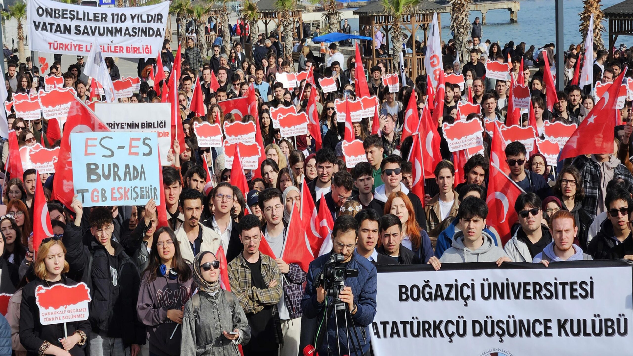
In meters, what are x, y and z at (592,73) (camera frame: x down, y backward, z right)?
(-1.69, -13.45, 4.45)

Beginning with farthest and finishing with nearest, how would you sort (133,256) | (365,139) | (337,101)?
(337,101), (365,139), (133,256)

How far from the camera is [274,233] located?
6.91m

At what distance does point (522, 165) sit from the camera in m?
8.22

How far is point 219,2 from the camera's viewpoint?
42906 mm

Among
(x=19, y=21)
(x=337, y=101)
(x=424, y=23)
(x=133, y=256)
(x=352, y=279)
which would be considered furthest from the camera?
(x=19, y=21)

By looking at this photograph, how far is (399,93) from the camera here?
44.8 feet

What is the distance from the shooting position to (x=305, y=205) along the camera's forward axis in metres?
7.17

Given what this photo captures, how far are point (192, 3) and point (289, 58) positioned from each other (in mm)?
15537

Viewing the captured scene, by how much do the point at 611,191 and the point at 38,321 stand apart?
4.43 meters

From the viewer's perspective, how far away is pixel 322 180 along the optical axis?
27.6ft

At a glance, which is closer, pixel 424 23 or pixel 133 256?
pixel 133 256

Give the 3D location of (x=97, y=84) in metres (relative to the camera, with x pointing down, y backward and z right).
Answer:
(-1.39, -12.45, -3.27)

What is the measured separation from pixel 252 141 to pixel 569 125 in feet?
12.5

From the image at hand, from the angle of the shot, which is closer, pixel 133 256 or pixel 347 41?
pixel 133 256

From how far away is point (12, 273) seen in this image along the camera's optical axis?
652cm

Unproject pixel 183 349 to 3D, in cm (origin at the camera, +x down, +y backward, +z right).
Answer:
(111, -541, -86)

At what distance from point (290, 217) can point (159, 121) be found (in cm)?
337

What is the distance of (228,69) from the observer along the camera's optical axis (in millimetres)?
17562

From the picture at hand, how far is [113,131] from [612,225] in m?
4.15

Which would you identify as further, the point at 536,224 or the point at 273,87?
the point at 273,87

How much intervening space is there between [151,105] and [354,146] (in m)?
2.37

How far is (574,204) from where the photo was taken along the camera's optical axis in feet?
24.5
